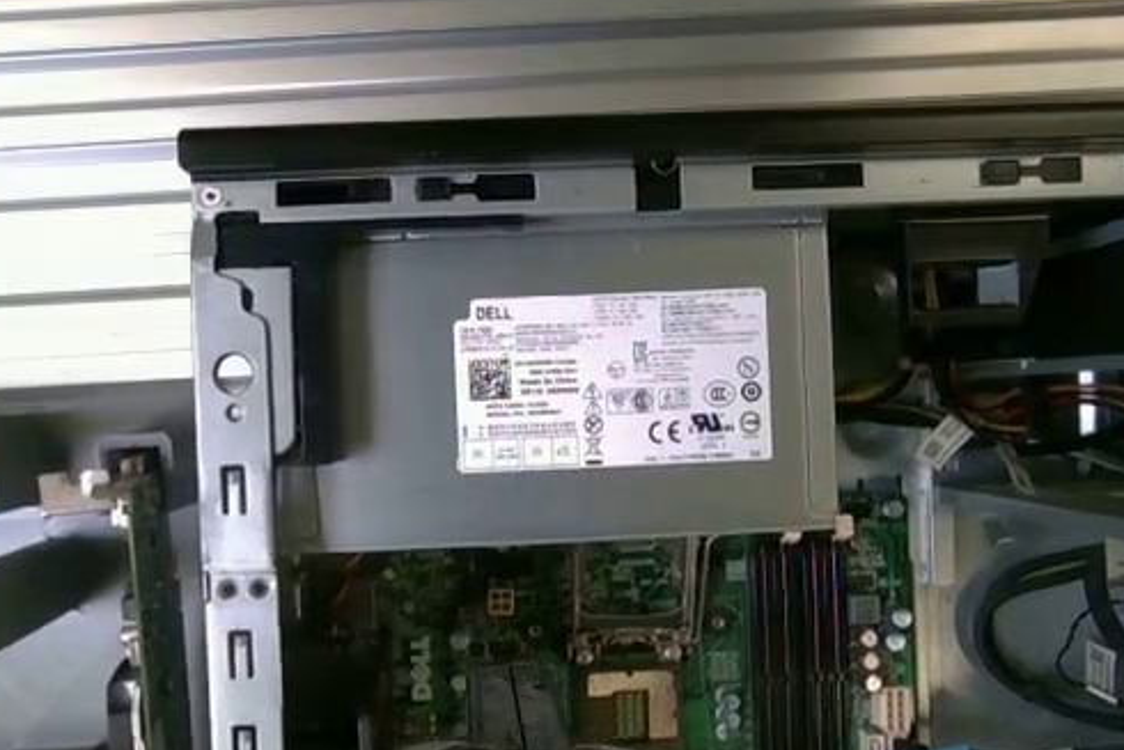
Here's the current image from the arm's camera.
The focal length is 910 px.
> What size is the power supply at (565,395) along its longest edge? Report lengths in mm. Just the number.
122
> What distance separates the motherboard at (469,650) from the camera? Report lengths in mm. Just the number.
366
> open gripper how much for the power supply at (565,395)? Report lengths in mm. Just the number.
79
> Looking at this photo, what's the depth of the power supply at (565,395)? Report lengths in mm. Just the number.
224
